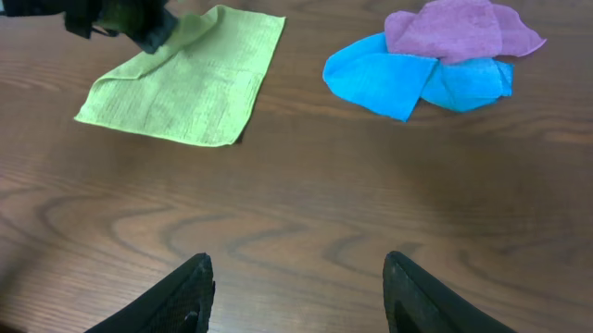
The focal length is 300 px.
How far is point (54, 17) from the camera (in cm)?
62.5
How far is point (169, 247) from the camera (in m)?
0.421
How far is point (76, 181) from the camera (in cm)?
47.1
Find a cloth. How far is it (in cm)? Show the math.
Location: (460, 30)
Edges: (385, 31), (535, 31)
Apparent size = 535 - 385 = 150 px
Real size ~ 25.6 cm
Depth = focal length * real size / apparent size = 300 * 25.6 / 150 = 51.2 cm
